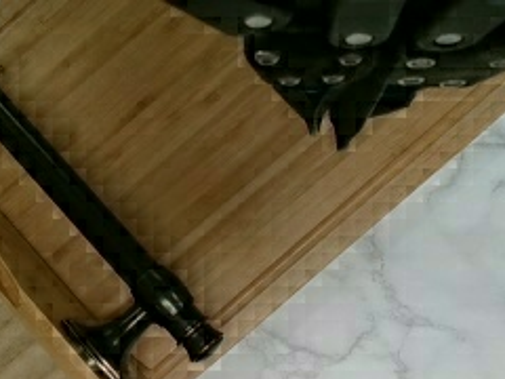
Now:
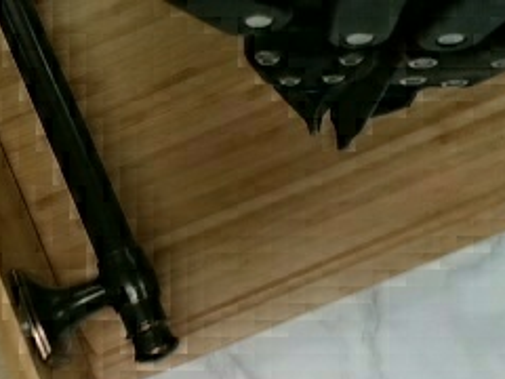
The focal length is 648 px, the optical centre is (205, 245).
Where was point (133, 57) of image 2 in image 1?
[94, 101]
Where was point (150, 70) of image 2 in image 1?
[112, 108]
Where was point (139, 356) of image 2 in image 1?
[194, 357]
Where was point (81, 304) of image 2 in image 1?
[129, 329]
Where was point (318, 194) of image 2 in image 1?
[294, 167]
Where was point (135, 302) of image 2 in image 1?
[175, 312]
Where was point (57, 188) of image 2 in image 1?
[67, 237]
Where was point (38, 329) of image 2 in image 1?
[103, 361]
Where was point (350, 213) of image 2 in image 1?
[327, 174]
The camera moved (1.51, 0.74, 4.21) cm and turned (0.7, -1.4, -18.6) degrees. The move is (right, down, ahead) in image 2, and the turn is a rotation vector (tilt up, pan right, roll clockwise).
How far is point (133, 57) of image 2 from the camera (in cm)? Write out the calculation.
Same point in image 1: (94, 101)
Lens distortion: small
Without the rotation = (94, 101) rotated by (-0.7, 1.4, 18.6) degrees = (160, 84)
Shift in x = 160 - 133 = 27 px
Pixels from centre = 160 - 205 = -45 px
Depth = (focal length * move right - pixels from centre * move ahead) / shift = (648 * 1.51 - (-45) * 4.21) / 27 = (978.48 - (-189.45)) / 27 = 1167.93 / 27 = 43.3 cm
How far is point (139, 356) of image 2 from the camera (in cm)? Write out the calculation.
Same point in image 1: (194, 357)
Lens distortion: small
Without the rotation = (194, 357) rotated by (-0.7, 1.4, 18.6) degrees = (173, 358)
Shift in x = 173 - 139 = 34 px
Pixels from centre = 173 - 205 = -32 px
Depth = (focal length * move right - pixels from centre * move ahead) / shift = (648 * 1.51 - (-32) * 4.21) / 34 = (978.48 - (-134.72)) / 34 = 1113.2 / 34 = 32.7 cm
